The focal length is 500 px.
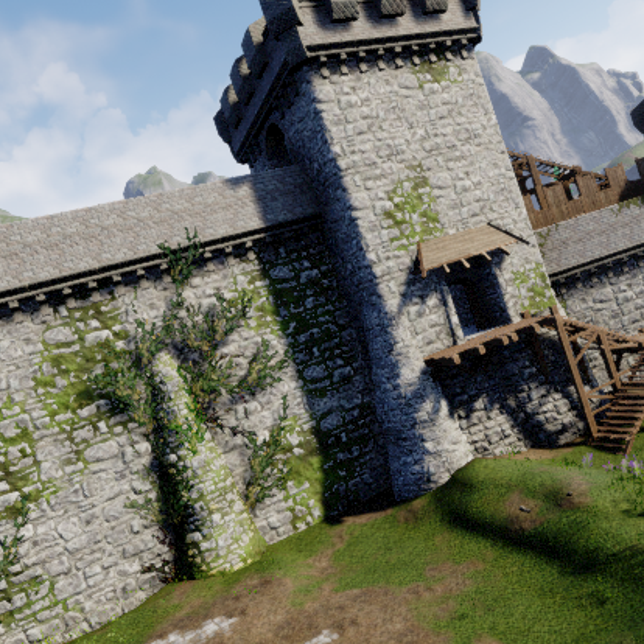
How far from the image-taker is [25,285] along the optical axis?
739 inches

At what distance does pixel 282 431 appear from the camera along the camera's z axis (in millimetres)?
22667

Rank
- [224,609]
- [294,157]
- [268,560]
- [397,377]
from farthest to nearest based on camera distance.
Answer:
1. [294,157]
2. [397,377]
3. [268,560]
4. [224,609]

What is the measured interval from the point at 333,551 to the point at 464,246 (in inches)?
578

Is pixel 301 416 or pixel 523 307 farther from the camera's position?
pixel 523 307

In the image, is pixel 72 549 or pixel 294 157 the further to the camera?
pixel 294 157

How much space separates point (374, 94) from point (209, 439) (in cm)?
1722

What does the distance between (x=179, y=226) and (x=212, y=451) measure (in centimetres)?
983

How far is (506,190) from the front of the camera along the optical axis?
25735 mm

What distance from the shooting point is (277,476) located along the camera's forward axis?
22.3 meters

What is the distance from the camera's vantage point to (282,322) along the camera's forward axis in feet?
76.6

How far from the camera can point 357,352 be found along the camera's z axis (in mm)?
24674

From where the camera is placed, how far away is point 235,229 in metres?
22.5

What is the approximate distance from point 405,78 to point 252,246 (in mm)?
10737

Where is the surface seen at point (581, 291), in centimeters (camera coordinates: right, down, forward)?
(1467, -170, 2947)

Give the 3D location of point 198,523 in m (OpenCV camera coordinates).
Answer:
(-5.08, 8.21, 19.78)

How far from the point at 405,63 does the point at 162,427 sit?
791 inches

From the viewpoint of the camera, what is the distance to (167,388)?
20378 millimetres

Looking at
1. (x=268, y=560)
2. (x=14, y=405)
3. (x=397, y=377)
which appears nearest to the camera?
(x=14, y=405)

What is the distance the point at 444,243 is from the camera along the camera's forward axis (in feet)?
77.2

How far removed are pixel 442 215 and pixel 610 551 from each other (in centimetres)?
1516

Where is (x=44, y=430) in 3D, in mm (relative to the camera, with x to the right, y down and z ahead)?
(-10979, 4262, 18854)

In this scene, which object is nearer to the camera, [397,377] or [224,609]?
[224,609]
